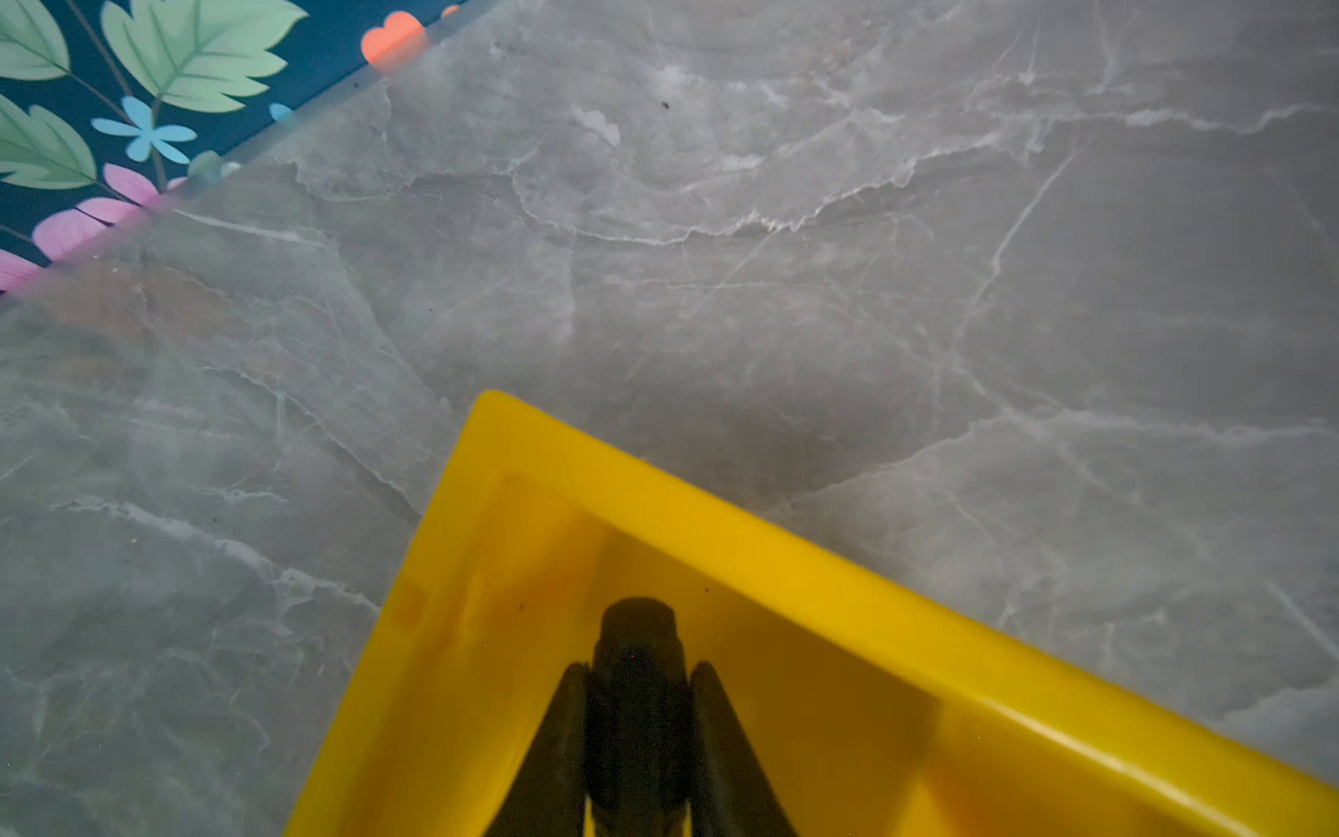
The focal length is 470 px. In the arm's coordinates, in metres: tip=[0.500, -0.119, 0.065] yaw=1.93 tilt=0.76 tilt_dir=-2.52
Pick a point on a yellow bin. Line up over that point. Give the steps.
Yellow bin: pixel (918, 727)
Going straight down, the gripper lands at: (641, 692)
Gap right in the image ≈ 0.061 m
Gap up in the image ≈ -0.016 m
Image right, in the arm's axes = (cos(yaw), sin(yaw)) = (cos(1.93), sin(1.93)) = (-0.352, 0.936)
Image up, in the arm's axes = (-sin(yaw), cos(yaw)) = (-0.936, -0.352)
Move = gap right × image right + gap up × image up = 0.061 × (-0.352, 0.936) + (-0.016) × (-0.936, -0.352) = (-0.006, 0.063) m
Goal = tip + move = (0.500, -0.119) + (-0.006, 0.063) = (0.494, -0.056) m
Distance to move = √((-0.006)² + 0.063²) = 0.063 m
Already lined up (within 0.02 m)? 0.063 ≥ 0.02, so no
